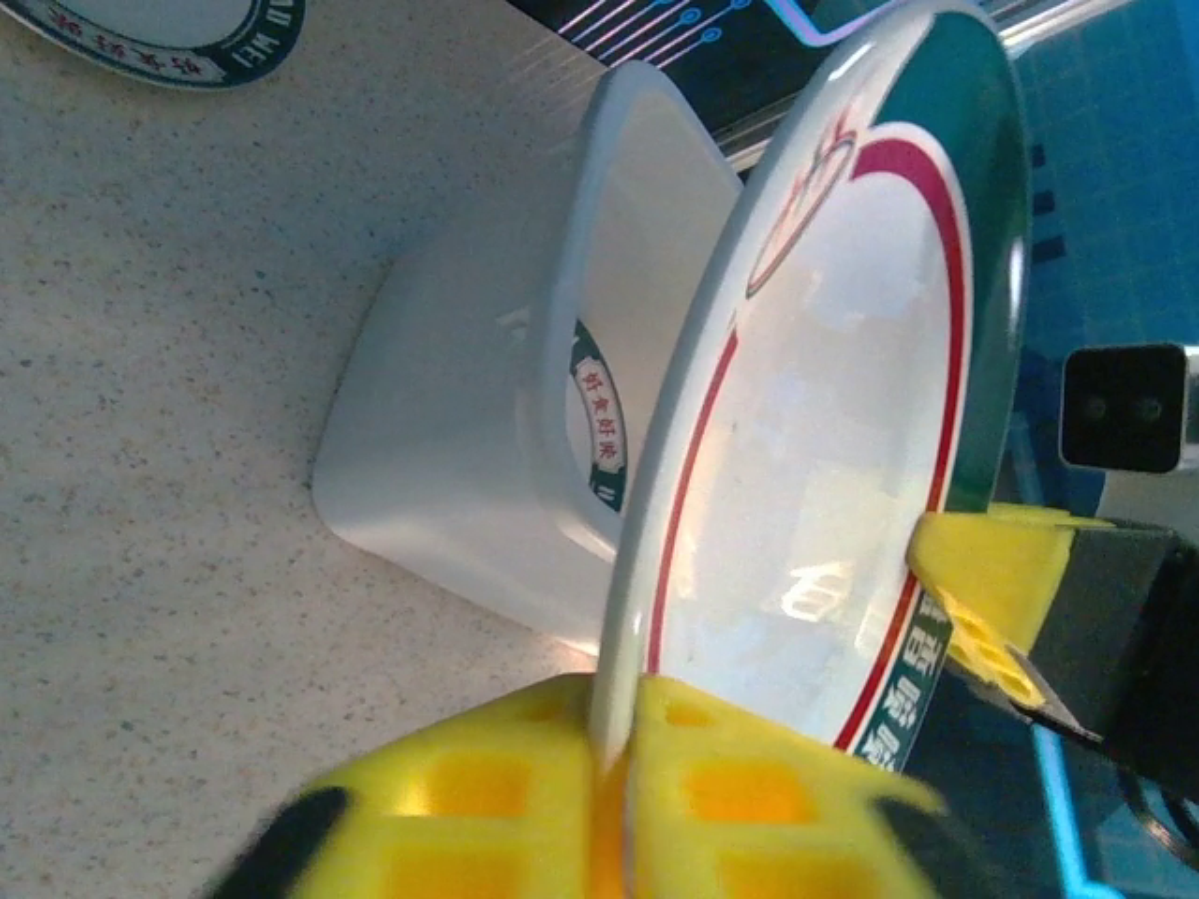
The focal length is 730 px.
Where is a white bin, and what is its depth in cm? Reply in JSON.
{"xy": [463, 448], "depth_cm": 26.7}
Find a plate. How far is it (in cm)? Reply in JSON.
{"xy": [210, 45], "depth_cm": 34.3}
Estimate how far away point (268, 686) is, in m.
0.323
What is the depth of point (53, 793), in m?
0.256
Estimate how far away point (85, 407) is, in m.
0.283
